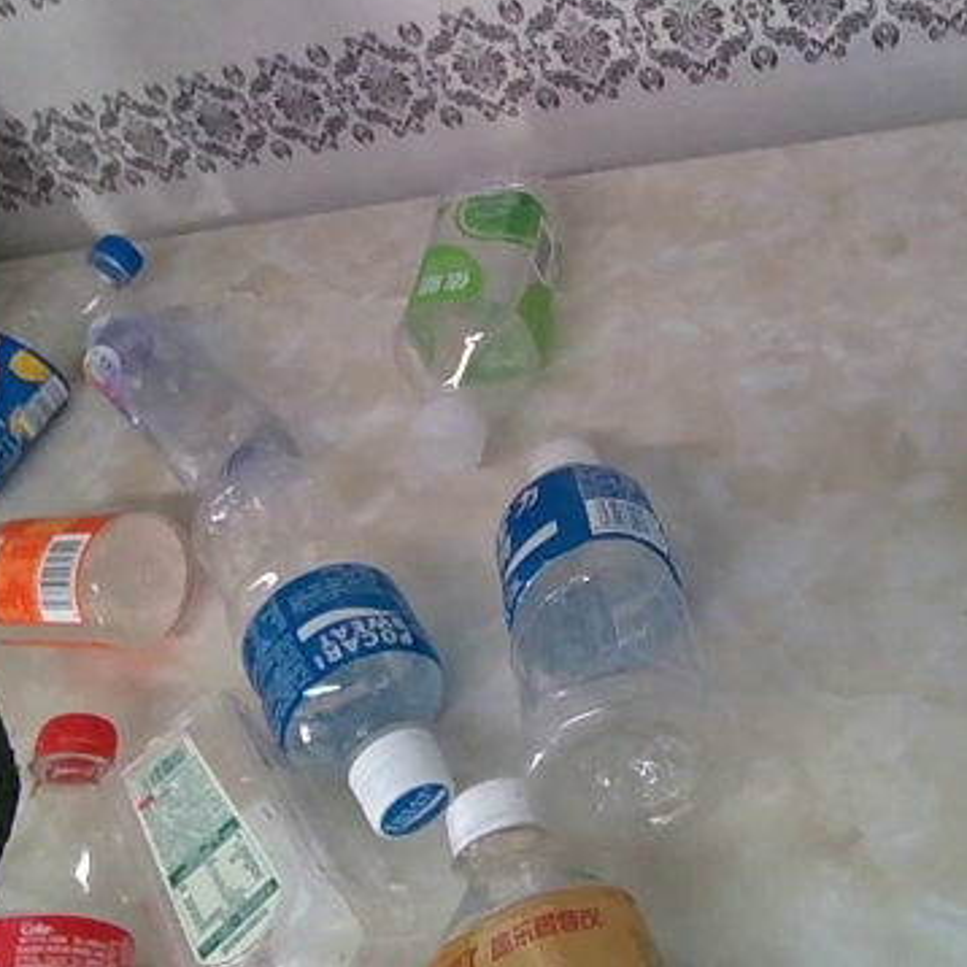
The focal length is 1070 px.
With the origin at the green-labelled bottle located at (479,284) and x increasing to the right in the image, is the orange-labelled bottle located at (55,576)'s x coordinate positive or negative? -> negative
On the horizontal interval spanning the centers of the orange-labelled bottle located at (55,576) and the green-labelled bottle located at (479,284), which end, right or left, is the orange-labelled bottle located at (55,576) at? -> left
